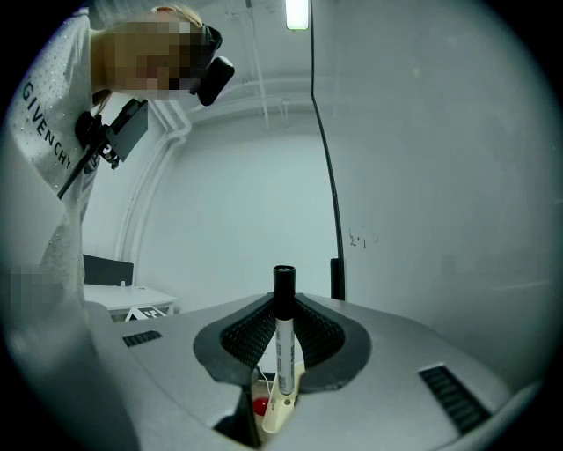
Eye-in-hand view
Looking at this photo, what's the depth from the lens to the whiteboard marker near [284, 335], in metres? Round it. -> 0.10
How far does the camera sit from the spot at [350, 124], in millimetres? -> 150
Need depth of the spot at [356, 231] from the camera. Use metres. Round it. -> 0.16
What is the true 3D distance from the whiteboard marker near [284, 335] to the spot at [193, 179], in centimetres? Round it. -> 204
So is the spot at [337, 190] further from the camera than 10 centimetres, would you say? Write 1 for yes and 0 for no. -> 1
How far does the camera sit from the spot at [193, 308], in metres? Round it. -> 1.14
